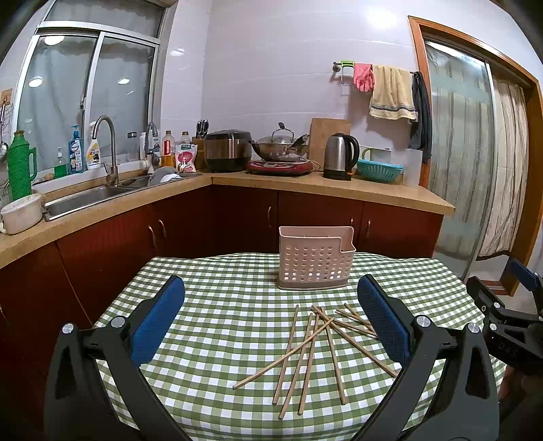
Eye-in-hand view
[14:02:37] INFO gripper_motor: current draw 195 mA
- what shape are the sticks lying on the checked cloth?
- long, thin and straight
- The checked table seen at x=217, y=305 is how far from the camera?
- It's 42.5 cm away.
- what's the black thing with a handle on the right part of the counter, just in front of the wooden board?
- an electric kettle
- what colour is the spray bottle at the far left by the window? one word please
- green
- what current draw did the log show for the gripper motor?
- 195 mA
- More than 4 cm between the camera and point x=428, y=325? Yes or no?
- Yes.
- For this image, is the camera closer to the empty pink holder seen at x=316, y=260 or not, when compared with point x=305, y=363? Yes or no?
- No.
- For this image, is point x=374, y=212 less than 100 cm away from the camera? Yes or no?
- Yes.
